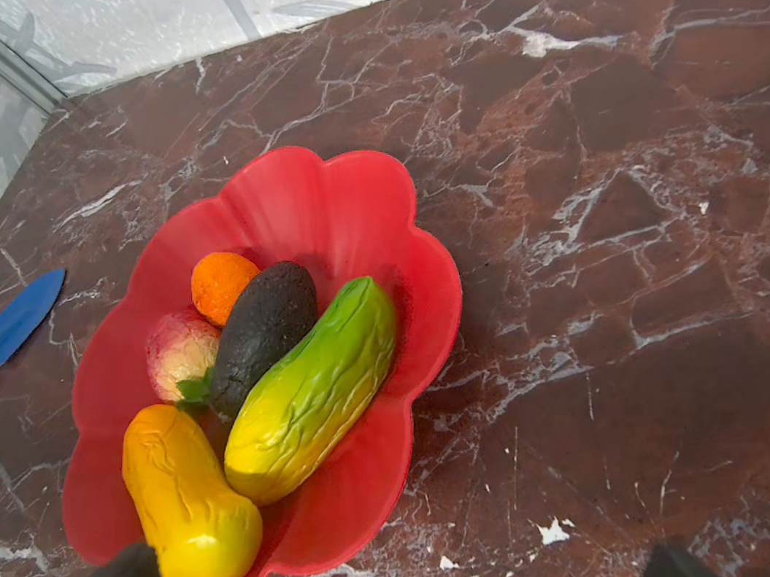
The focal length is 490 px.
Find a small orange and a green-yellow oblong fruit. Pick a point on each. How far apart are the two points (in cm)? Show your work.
Small orange: pixel (222, 276), depth ≈ 31.4 cm
Green-yellow oblong fruit: pixel (309, 397), depth ≈ 24.4 cm
Difference across the image ≈ 8.9 cm
Depth difference = 31.4 - 24.4 = 7.0 cm
Distance = √(difference across the image² + depth difference²) = √(8.9² + 7.0²) = 11.3 cm
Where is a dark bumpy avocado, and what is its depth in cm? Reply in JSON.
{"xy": [276, 312], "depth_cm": 27.7}
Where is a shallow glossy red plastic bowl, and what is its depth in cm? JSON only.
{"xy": [324, 215], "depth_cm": 32.6}
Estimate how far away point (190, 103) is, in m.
0.530
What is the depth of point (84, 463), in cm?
28.5
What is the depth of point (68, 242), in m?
0.508
